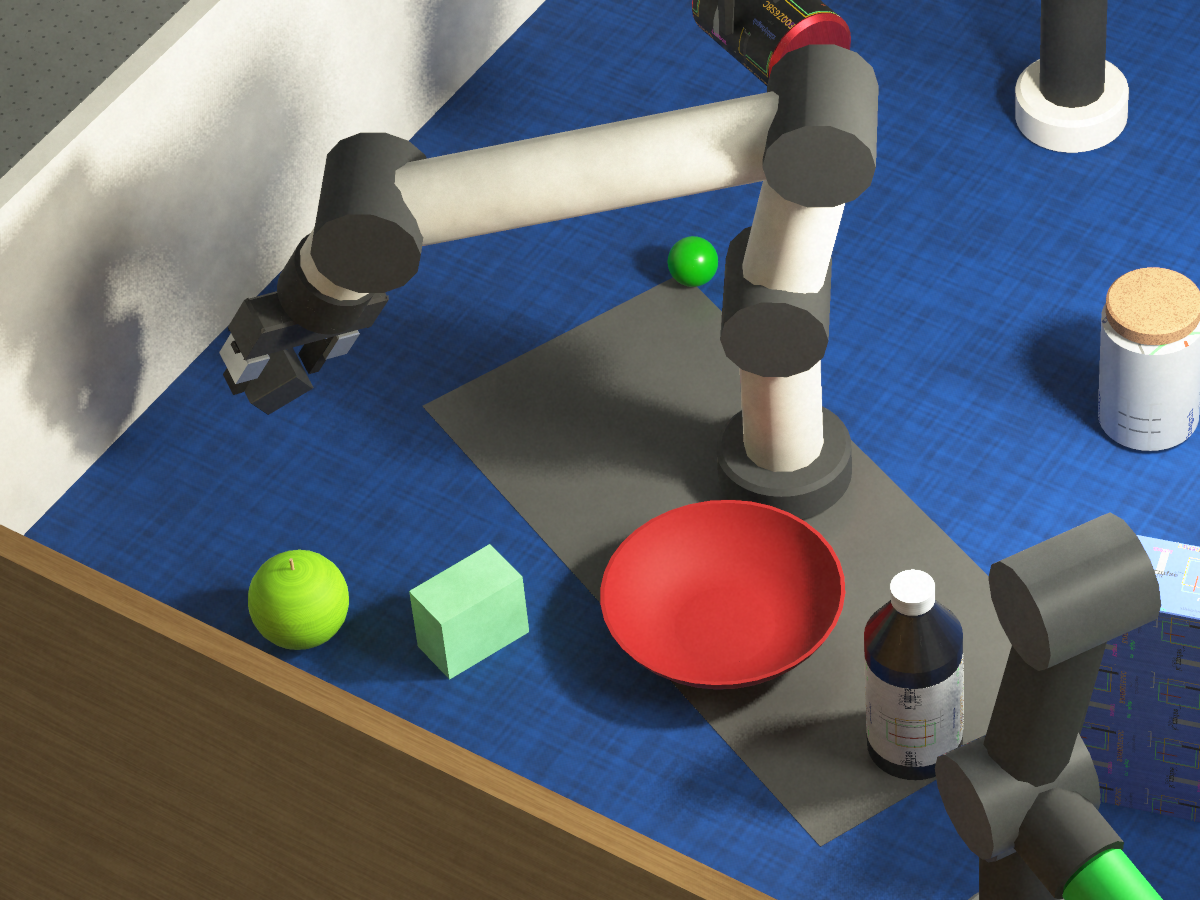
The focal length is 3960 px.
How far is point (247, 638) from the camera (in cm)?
290.6
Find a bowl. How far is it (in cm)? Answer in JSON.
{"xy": [722, 593], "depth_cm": 289.9}
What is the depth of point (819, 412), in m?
2.918
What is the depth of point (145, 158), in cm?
294.3
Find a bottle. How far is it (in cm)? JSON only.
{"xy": [913, 679], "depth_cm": 269.3}
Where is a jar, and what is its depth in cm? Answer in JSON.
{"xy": [1150, 359], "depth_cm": 289.5}
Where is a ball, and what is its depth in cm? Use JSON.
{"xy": [692, 261], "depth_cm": 309.6}
